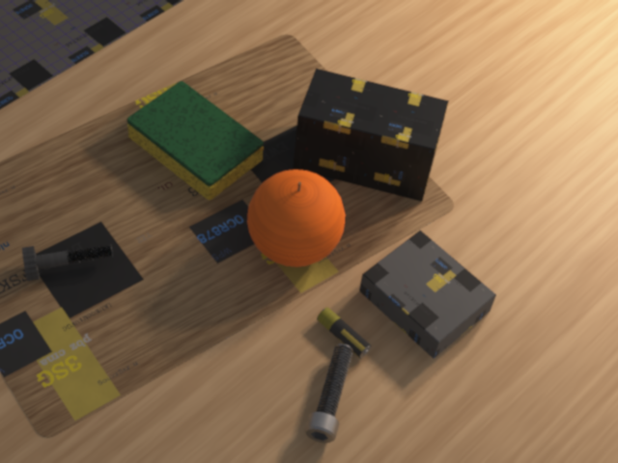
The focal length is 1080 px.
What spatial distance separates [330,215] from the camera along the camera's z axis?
0.893 metres

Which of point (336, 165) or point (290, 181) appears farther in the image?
point (336, 165)

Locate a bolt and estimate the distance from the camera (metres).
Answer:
(330,397), 0.845 metres

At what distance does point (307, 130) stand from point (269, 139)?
76mm

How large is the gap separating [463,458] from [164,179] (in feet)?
1.206

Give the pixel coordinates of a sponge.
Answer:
(195, 139)

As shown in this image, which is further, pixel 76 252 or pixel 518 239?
pixel 518 239

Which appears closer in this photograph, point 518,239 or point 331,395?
point 331,395

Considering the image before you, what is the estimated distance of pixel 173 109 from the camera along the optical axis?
1.002 meters

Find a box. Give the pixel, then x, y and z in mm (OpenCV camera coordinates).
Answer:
[427, 293], at (99, 52, 899)

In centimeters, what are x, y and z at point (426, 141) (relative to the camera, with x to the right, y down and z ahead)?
(10.2, -7.8, 93.6)

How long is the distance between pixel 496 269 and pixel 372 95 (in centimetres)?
19.1

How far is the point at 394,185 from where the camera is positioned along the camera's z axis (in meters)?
0.983

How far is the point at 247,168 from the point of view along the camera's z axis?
0.992m

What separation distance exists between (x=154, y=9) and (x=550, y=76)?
1.157 meters

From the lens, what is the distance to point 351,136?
0.947 meters

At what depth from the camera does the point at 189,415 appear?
2.785 feet

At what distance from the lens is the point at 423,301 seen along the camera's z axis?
89.4 cm

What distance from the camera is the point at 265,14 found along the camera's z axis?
3.693ft

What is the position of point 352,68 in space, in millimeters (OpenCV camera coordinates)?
(44, -166, 1088)
